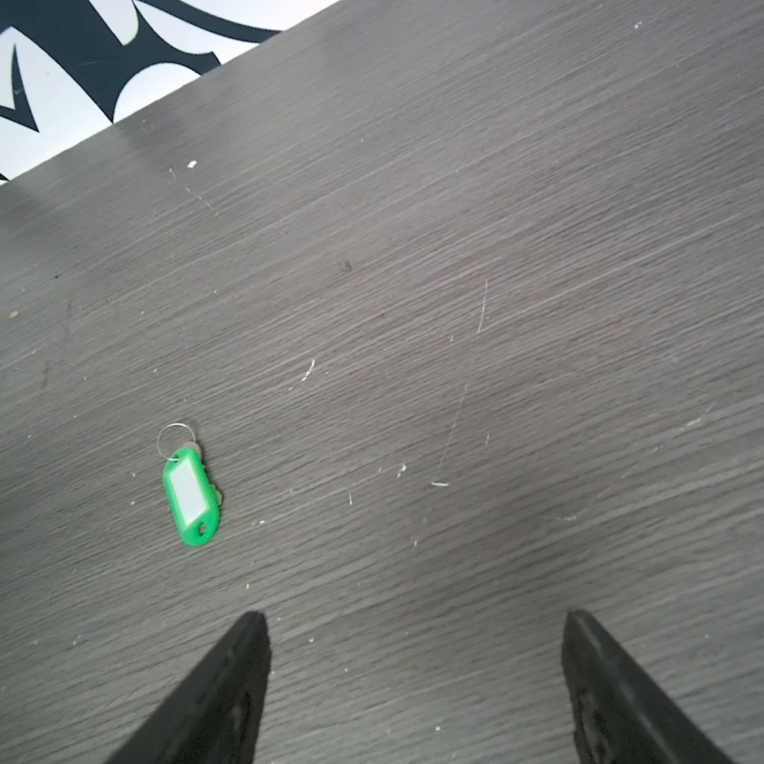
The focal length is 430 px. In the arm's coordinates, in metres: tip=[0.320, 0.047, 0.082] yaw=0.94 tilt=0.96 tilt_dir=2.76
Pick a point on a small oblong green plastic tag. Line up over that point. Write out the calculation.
Small oblong green plastic tag: at (195, 497)
Spot straight below the gripper: (475, 621)
Gap right in the picture ≈ -0.132 m
Gap up in the picture ≈ 0.050 m
Picture right, in the arm's axes = (cos(yaw), sin(yaw)) = (cos(0.94), sin(0.94)) = (0.590, 0.808)
Picture up, in the arm's axes = (-sin(yaw), cos(yaw)) = (-0.808, 0.590)
Move = gap right * picture right + gap up * picture up = -0.132 * (0.590, 0.808) + 0.050 * (-0.808, 0.590) = (-0.118, -0.077) m
New position = tip + move = (0.320, 0.047) + (-0.118, -0.077) = (0.202, -0.030) m
Length of the move = sqrt((-0.118)^2 + (-0.077)^2) = 0.141 m
Lined up before moving (within 0.02 m)? 0.141 >= 0.02, so no
